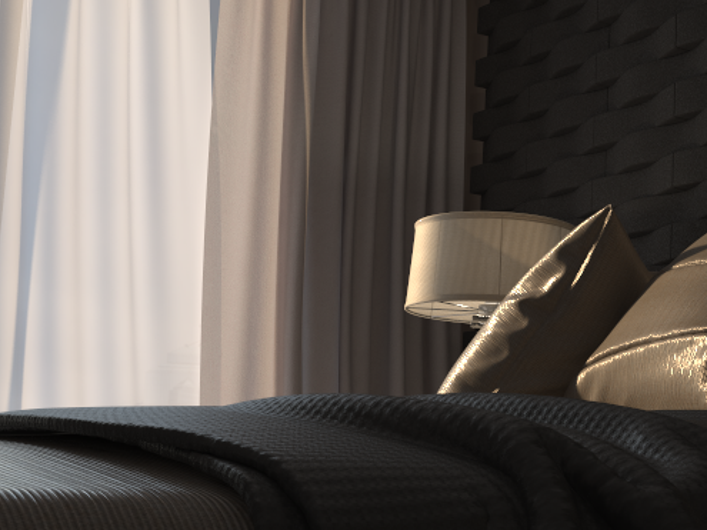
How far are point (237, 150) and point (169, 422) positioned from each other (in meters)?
3.50

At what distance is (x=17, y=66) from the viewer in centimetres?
379

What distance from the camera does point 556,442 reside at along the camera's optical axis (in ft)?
2.03

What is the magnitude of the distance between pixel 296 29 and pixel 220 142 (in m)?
0.50

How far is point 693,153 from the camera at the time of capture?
333cm

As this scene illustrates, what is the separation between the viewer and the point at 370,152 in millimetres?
4431

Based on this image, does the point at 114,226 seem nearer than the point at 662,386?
No

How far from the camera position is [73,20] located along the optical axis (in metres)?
3.92

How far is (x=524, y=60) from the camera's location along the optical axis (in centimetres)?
426

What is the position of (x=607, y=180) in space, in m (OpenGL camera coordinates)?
(0.76, 0.25, -3.70)

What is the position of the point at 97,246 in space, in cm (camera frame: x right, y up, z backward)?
(-77, 5, -392)

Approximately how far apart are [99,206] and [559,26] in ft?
5.18

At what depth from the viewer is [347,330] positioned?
4.22 meters

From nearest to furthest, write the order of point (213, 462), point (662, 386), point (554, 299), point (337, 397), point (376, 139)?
point (213, 462) < point (337, 397) < point (662, 386) < point (554, 299) < point (376, 139)

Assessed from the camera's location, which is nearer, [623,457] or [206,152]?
[623,457]

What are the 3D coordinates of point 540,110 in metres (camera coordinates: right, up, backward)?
(0.62, 0.51, -4.13)

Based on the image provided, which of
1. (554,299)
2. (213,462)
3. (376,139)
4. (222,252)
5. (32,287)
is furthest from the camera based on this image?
(376,139)

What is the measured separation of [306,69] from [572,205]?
103 cm

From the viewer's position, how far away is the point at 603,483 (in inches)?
23.5

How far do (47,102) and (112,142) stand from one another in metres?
0.22

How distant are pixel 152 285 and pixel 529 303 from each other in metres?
2.27

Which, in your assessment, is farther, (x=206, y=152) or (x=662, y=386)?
(x=206, y=152)

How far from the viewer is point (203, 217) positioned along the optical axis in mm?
4118
